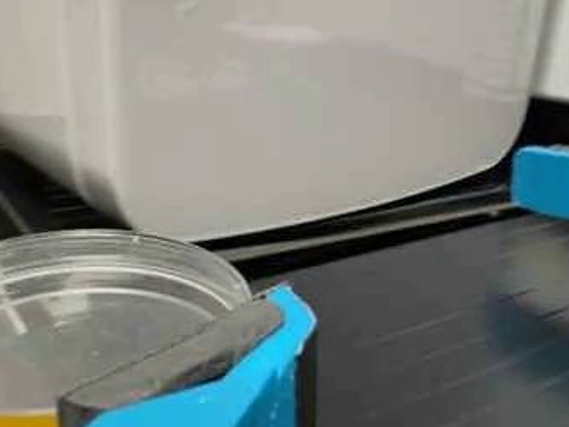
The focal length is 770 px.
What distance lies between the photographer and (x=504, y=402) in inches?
9.49

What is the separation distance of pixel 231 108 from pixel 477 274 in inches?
5.04

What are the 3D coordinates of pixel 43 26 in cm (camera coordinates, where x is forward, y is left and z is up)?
(28.9, 8.9, 6.9)

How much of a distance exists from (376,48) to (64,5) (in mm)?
138

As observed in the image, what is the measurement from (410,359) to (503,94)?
8.45 inches

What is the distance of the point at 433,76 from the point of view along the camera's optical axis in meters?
0.38

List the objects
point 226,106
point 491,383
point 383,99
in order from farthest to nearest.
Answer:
1. point 383,99
2. point 226,106
3. point 491,383

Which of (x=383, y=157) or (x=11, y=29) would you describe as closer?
(x=11, y=29)

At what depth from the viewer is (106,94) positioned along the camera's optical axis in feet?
0.88

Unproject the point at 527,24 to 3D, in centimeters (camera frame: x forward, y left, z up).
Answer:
(41.9, -13.1, 10.2)

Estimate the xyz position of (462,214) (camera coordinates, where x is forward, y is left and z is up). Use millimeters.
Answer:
(410, -95, 0)

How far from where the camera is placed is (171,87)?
0.28m

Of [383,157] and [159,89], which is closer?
[159,89]

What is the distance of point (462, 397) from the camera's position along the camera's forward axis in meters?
0.24

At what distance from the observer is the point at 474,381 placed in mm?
252

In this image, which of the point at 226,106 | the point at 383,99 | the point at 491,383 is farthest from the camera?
the point at 383,99

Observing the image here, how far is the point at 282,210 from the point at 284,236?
24mm

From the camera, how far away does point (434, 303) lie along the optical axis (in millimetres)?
303

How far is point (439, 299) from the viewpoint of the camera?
1.001 ft

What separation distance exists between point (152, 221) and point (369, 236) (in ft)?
0.40

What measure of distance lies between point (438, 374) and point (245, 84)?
132 millimetres

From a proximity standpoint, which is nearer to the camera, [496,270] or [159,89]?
[159,89]

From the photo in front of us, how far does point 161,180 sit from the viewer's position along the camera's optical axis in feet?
0.96
